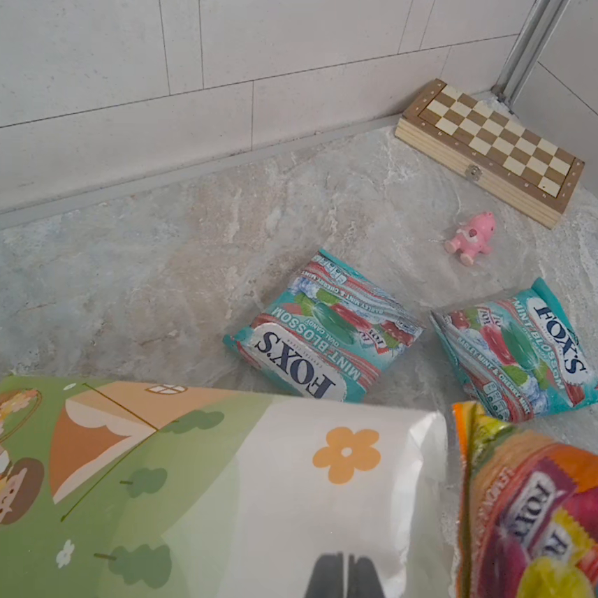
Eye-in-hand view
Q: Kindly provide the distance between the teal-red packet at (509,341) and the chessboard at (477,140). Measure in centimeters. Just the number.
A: 29.2
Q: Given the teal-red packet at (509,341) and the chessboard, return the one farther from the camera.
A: chessboard
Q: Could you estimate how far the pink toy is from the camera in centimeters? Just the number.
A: 55.0
